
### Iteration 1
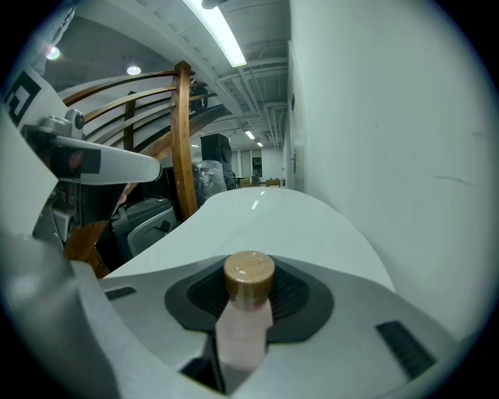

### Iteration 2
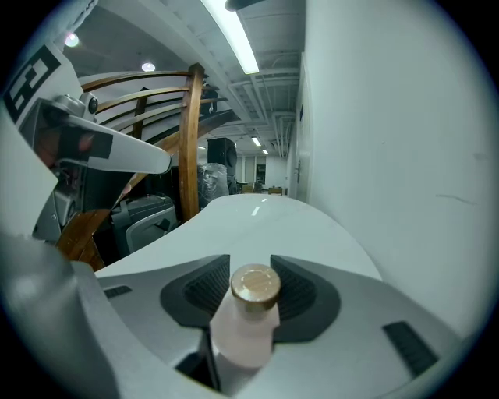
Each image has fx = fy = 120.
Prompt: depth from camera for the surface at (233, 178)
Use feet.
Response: 8.5 feet

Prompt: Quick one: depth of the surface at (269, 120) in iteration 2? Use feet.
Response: 8.0 feet

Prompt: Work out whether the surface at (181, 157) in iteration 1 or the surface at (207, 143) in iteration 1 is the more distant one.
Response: The surface at (207, 143) in iteration 1

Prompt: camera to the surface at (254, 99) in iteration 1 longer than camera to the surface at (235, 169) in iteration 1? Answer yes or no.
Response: No

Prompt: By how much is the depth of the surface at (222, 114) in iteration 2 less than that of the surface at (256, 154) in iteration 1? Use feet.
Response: 7.7 feet

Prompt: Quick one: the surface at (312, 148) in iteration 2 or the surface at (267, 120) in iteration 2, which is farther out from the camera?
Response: The surface at (267, 120) in iteration 2

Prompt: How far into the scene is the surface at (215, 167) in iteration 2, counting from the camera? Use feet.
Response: 5.3 feet

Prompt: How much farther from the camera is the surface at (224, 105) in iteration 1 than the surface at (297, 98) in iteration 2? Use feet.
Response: 1.9 feet

